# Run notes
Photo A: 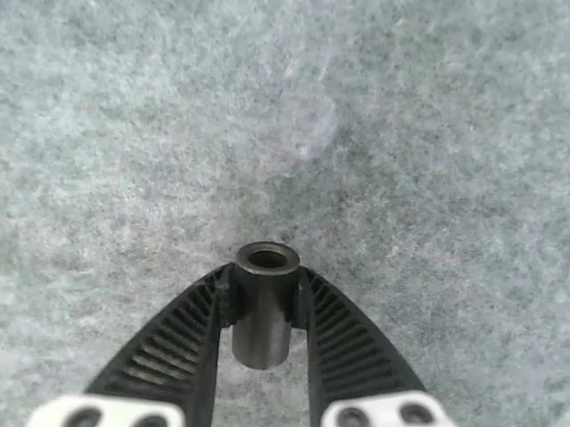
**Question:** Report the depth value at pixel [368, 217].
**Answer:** 13.2 centimetres.

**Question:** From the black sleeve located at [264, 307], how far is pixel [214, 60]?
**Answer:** 7.6 centimetres.

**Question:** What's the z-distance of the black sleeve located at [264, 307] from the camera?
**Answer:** 11.3 centimetres.

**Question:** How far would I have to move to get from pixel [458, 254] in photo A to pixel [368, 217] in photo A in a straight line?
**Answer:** 3.3 centimetres.

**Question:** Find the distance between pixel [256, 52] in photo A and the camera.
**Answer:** 12.4 centimetres.

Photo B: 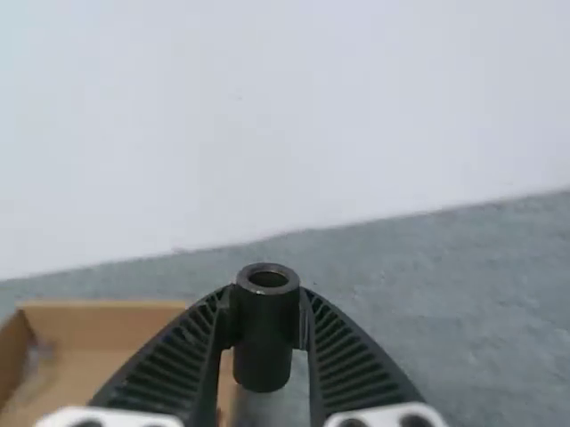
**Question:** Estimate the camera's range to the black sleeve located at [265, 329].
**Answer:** 11.4 centimetres.

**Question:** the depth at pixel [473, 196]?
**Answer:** 43.3 centimetres.

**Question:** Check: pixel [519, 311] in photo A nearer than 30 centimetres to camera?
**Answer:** Yes.

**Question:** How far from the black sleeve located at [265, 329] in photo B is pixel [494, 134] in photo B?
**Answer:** 38.6 centimetres.

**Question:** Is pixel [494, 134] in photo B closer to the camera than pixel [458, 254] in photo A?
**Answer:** No.

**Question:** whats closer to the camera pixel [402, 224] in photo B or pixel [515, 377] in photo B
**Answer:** Pixel [515, 377] in photo B.

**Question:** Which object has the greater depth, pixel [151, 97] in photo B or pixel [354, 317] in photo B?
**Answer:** Pixel [151, 97] in photo B.

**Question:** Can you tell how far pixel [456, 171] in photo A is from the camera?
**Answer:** 13.1 centimetres.

